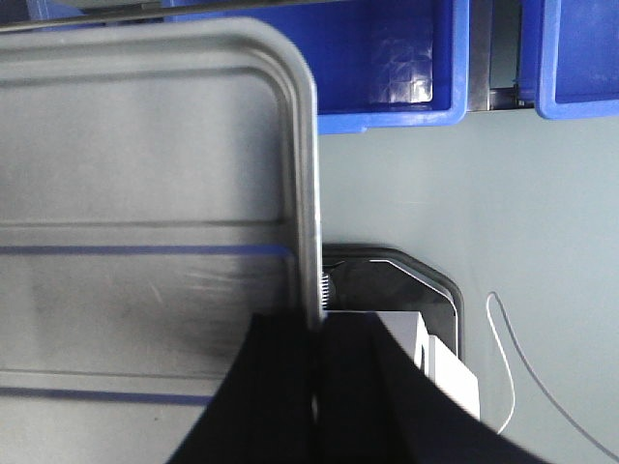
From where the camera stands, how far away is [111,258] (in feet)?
0.414

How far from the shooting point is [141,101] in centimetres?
11.5

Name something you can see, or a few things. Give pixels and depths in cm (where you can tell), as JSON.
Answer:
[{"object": "thin pale cord", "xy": [495, 333]}, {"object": "dark round-cornered plate", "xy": [388, 276], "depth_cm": 93.5}]

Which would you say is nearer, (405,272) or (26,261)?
(26,261)

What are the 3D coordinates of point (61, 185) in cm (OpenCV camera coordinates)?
(-6.3, -0.8, 12.3)

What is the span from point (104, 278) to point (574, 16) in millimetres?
748

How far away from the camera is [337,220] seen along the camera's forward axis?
1.085 metres

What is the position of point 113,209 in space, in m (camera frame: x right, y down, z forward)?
(-0.050, -0.002, 0.122)

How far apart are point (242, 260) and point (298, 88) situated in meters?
0.044

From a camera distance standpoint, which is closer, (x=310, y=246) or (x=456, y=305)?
(x=310, y=246)

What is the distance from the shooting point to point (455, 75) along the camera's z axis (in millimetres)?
517

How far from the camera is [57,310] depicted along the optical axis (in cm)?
13.5

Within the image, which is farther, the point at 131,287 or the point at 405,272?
the point at 405,272

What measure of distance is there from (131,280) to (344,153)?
93.0 centimetres

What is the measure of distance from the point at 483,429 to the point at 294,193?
0.066 meters

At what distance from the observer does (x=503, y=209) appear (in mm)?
946

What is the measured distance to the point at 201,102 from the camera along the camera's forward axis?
0.113 metres

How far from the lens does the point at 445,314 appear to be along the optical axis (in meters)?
0.912
